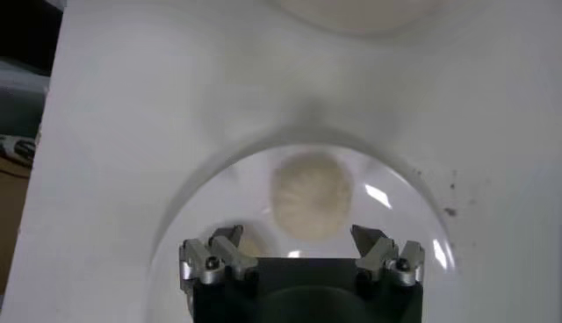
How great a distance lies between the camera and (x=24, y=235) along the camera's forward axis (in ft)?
0.900

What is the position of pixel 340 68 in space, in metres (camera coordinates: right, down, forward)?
(0.064, -0.110, 0.332)

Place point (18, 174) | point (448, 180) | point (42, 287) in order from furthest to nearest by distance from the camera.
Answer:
point (18, 174)
point (448, 180)
point (42, 287)

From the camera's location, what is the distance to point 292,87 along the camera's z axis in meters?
0.322

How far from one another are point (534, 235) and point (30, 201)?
55.3cm

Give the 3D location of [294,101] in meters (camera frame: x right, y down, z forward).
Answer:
(0.011, -0.070, 0.322)

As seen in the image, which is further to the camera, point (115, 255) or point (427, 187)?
point (427, 187)

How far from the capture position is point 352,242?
0.314 metres

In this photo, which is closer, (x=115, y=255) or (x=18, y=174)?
(x=115, y=255)

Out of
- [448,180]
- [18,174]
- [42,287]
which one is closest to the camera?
[42,287]

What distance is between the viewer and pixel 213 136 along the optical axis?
0.307 m

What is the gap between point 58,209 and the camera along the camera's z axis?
0.282 meters

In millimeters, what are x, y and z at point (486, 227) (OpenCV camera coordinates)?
(238, 74, 341)

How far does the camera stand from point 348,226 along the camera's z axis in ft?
1.027

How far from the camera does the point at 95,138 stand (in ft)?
0.956

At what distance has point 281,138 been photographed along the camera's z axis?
0.317 metres

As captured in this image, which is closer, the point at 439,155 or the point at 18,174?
the point at 439,155

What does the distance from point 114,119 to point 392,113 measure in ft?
0.991

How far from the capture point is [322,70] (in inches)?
12.93

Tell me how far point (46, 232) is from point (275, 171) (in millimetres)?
229

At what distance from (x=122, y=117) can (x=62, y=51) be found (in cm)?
9.0

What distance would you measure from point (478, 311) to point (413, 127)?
0.736 ft

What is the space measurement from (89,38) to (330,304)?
0.340 meters
